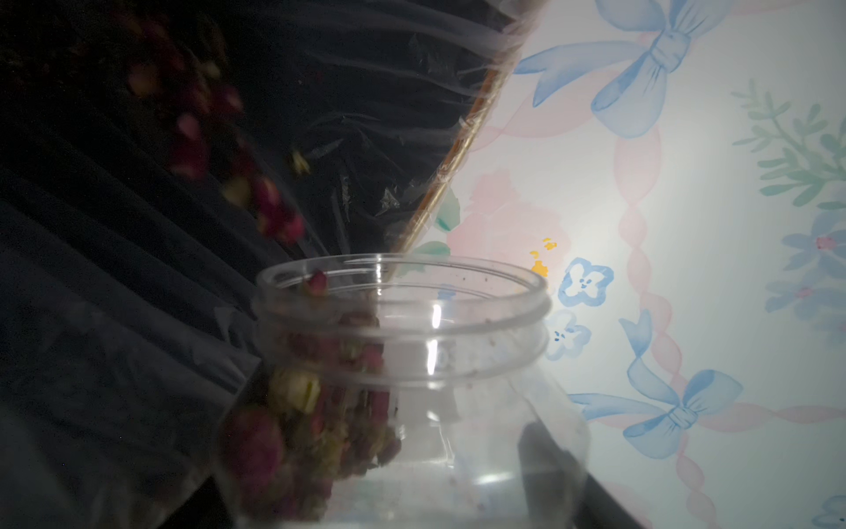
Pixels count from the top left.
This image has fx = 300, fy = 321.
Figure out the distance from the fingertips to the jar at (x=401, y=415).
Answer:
2.6 cm
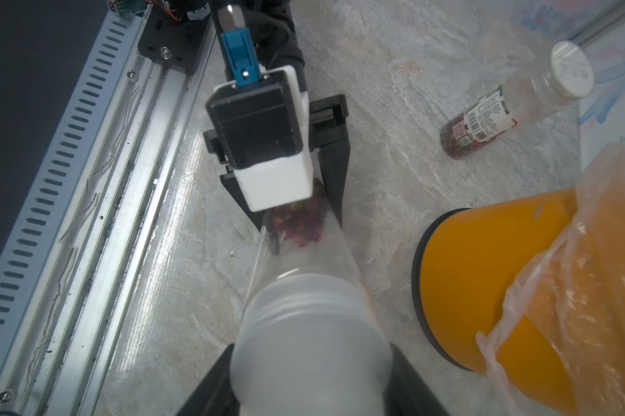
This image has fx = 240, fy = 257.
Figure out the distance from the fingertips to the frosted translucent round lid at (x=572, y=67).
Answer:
39.2 cm
